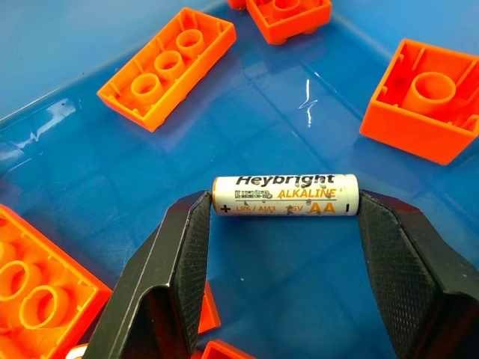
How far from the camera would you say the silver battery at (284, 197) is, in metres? Estimated at 0.101 metres.
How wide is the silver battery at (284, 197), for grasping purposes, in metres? I'd put it at 0.014 metres.
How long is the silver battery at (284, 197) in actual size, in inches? About 1.9 inches.
